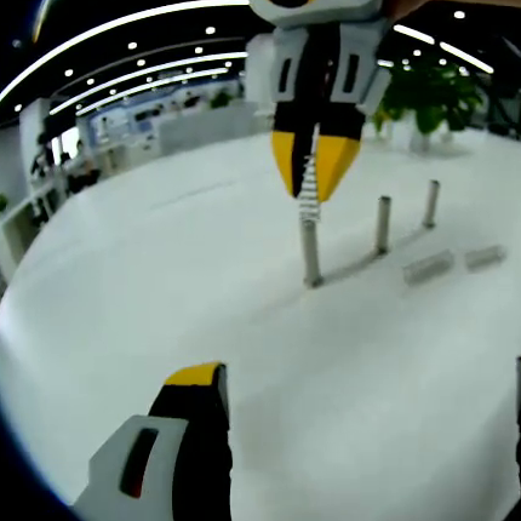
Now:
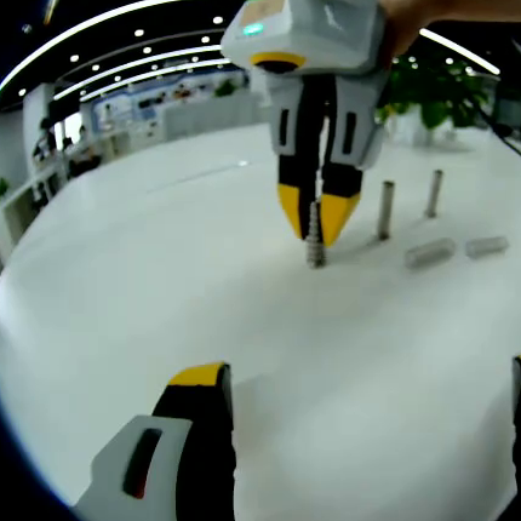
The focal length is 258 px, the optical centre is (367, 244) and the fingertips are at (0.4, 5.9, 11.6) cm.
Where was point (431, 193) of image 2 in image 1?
[429, 203]
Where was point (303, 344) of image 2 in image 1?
[304, 362]
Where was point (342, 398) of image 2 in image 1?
[343, 411]
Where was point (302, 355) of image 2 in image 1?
[303, 372]
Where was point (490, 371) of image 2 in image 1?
[490, 380]
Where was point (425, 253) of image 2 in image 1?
[424, 267]
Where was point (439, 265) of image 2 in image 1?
[438, 278]
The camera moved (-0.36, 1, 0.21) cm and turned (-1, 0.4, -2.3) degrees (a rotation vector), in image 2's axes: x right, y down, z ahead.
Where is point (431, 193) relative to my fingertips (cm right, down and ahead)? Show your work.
In image 1: (429, 203)
Lens distortion: small
Corrected for the turn = (429, 203) rotated by (1, -0.4, 2.3) degrees = (429, 201)
Parallax in y = 201 - 193 = 8 px, too small to triangulate
Estimated depth ≈ 29.7 cm
Right of the camera ≈ 7.7 cm
Down from the camera ≈ -6.2 cm
From the fingertips = (right, down, depth) - fingertips = (7.7, -6.2, 29.7) - (0.4, 5.9, 11.6) = (7.3, -12.1, 18.1) cm
If I closed now, would that point be between the fingertips? no
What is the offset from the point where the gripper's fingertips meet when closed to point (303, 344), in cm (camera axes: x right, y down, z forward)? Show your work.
In image 1: (304, 362)
Lens distortion: too large to triangulate
Estimated depth ≈ 14.8 cm
Right of the camera ≈ -4.0 cm
Down from the camera ≈ 6.2 cm
From the fingertips = (right, down, depth) - fingertips = (-4.0, 6.2, 14.8) - (0.4, 5.9, 11.6) = (-4.4, 0.3, 3.2) cm
If I closed now, would that point be between the fingertips? no
